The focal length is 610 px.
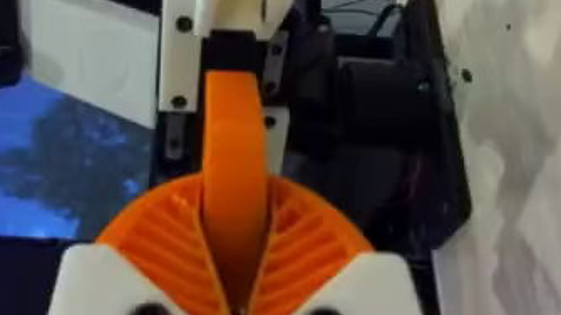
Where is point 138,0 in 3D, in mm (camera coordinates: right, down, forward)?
(-81, -89, 340)

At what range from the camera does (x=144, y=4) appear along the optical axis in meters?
0.34

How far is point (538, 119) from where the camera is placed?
33.2cm

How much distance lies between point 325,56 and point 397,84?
78 millimetres

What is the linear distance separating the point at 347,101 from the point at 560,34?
0.489ft

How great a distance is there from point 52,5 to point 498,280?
29.2 centimetres

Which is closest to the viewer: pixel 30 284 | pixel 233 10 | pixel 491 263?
pixel 233 10

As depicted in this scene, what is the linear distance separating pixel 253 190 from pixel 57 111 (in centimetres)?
245.0

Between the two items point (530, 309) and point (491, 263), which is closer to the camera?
point (530, 309)

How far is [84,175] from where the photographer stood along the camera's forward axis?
2.37 metres

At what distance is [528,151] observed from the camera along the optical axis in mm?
339

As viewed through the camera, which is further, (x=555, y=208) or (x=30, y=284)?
(x=30, y=284)

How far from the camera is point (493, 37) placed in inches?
15.31

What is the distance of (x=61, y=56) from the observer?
1.083 feet

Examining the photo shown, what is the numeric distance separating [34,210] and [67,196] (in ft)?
0.45

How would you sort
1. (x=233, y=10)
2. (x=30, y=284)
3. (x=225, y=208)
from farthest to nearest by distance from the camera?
(x=30, y=284), (x=233, y=10), (x=225, y=208)

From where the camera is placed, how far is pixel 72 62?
329 mm

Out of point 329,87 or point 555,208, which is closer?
point 555,208

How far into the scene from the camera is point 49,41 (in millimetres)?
330

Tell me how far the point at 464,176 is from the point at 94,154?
2.17m

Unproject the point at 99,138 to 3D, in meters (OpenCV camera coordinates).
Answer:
(-0.732, -0.078, 2.418)

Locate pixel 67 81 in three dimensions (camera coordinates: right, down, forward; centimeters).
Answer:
(-12.0, -4.3, 33.5)

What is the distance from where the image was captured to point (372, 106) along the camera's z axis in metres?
0.43
